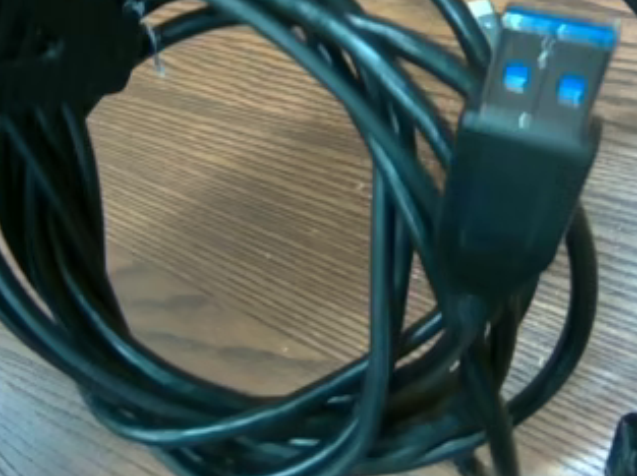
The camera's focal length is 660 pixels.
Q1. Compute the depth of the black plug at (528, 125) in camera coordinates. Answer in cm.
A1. 7.7 centimeters

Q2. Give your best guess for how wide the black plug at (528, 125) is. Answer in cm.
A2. 1.5 centimeters

